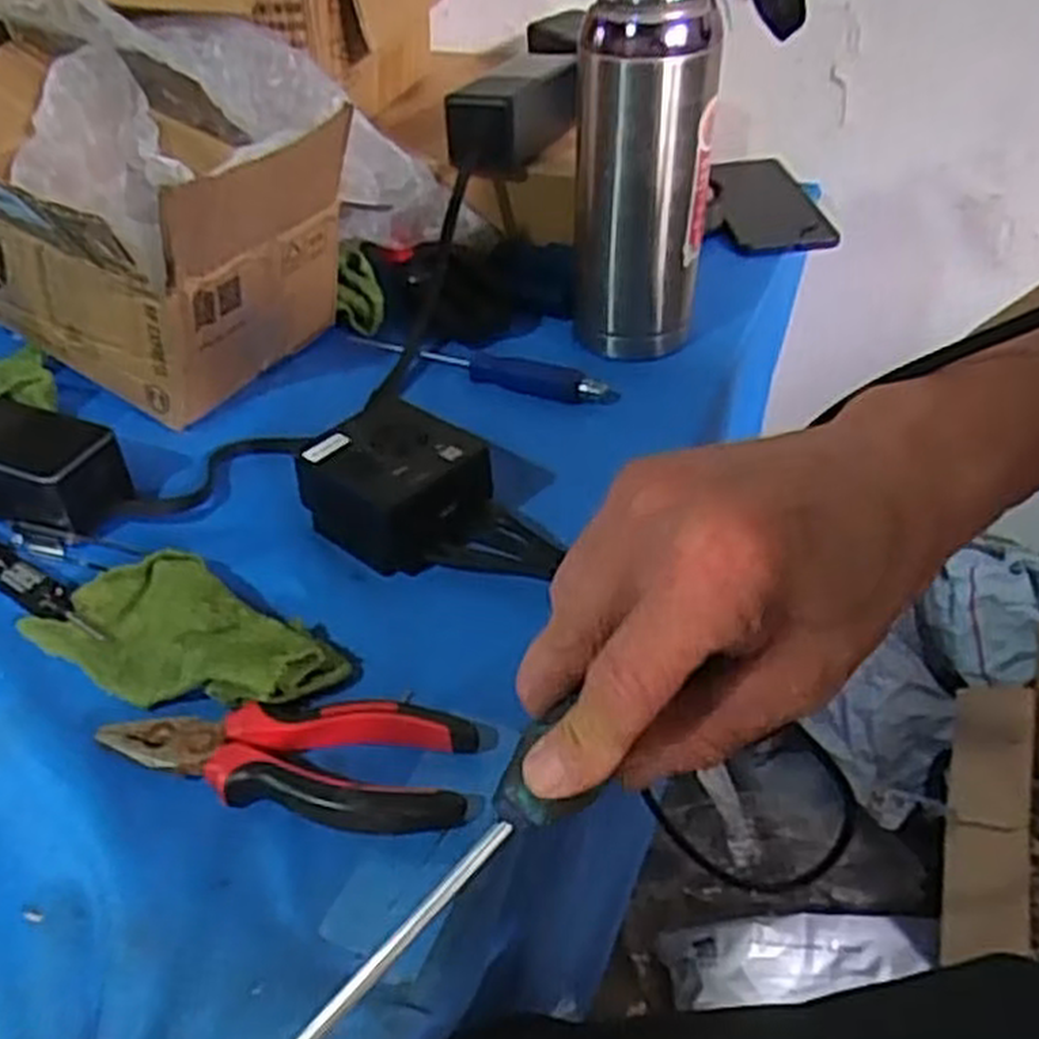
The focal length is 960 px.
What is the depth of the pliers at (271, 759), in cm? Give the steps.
Opposite edges: (96, 740), (495, 740)
Real size across the view ≈ 16.8 cm
Size in pixels = 495 − 96 = 399 px
Depth = focal length × real size ÷ size in pixels = 960 × 16.8 ÷ 399 = 40.4 cm
